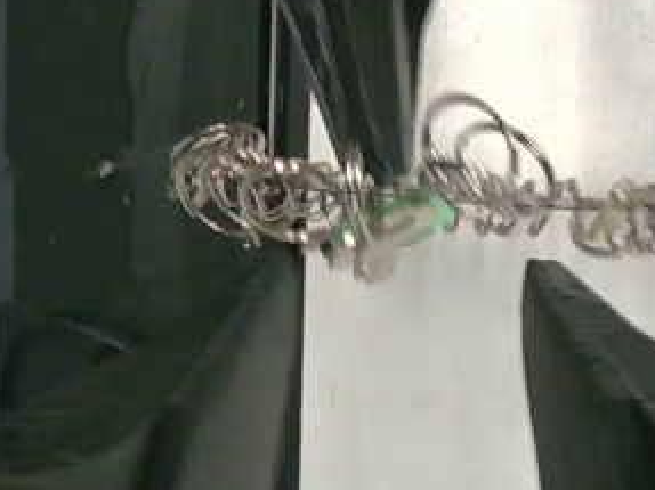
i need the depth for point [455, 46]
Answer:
39.1 centimetres
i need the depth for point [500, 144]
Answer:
38.9 centimetres
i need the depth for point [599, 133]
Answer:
37.5 centimetres
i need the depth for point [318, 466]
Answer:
43.5 centimetres
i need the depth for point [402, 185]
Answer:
17.8 centimetres
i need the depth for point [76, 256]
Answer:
46.0 centimetres
